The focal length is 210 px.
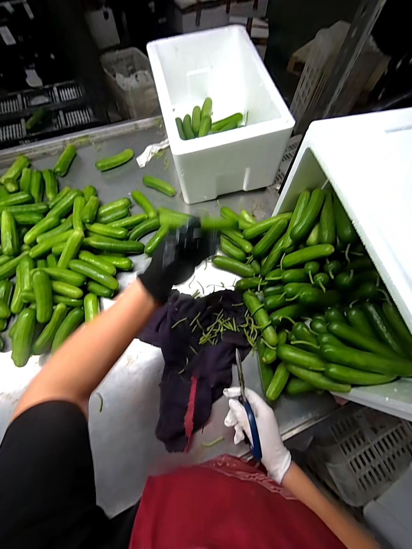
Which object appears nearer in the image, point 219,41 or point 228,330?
point 228,330

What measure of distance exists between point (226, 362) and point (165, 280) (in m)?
0.26

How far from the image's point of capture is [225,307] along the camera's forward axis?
527mm

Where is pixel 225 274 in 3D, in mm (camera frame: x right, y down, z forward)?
(53, 1, 573)

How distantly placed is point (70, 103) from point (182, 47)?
0.84m

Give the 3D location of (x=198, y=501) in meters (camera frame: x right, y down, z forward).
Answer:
(-0.008, 0.239, 0.219)

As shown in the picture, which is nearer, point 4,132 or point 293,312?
point 293,312

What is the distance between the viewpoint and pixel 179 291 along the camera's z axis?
0.54 m

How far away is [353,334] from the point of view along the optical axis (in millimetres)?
377

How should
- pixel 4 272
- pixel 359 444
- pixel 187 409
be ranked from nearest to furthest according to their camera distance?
pixel 187 409 < pixel 4 272 < pixel 359 444

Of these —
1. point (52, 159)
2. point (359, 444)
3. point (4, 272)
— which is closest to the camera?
point (4, 272)

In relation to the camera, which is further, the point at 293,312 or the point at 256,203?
the point at 256,203

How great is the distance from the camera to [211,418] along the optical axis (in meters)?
0.46

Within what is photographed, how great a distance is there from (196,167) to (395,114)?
38.0cm

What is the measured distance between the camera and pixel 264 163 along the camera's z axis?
57.1 cm

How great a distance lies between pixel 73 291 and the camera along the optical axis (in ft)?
1.63

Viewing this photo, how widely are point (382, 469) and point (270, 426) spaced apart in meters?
0.57

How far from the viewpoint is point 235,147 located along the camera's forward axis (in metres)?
0.50

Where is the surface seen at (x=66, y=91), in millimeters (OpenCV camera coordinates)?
(-803, -1050, 1195)

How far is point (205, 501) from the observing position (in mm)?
218

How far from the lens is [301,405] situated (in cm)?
45.3

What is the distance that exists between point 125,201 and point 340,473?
102.8 cm

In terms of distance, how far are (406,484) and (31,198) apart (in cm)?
132.2
